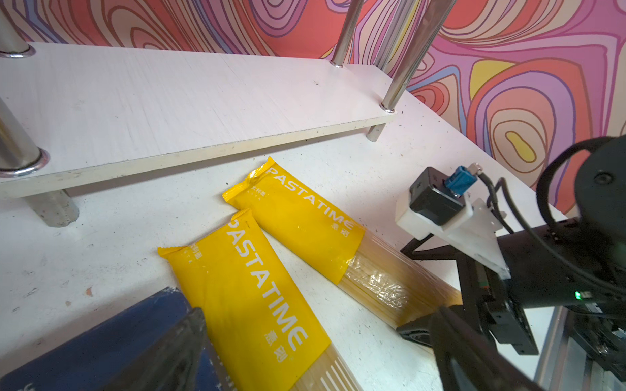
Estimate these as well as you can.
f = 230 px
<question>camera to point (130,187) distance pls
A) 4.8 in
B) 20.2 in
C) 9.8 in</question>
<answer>C</answer>
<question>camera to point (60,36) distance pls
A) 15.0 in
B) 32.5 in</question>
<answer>A</answer>
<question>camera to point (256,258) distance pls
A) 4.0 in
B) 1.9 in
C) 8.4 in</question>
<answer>C</answer>
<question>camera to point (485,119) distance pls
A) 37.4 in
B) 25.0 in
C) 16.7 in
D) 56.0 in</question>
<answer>B</answer>
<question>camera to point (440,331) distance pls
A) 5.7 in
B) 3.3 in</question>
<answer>B</answer>
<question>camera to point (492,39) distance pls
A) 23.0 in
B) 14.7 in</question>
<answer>A</answer>
